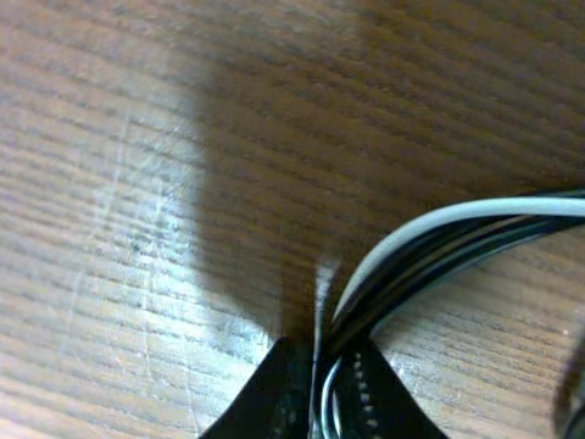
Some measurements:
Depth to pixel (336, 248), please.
86 millimeters

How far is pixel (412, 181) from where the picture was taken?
79 millimeters

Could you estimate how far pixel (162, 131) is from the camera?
81 millimeters

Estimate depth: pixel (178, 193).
85 millimeters

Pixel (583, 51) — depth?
67 millimeters

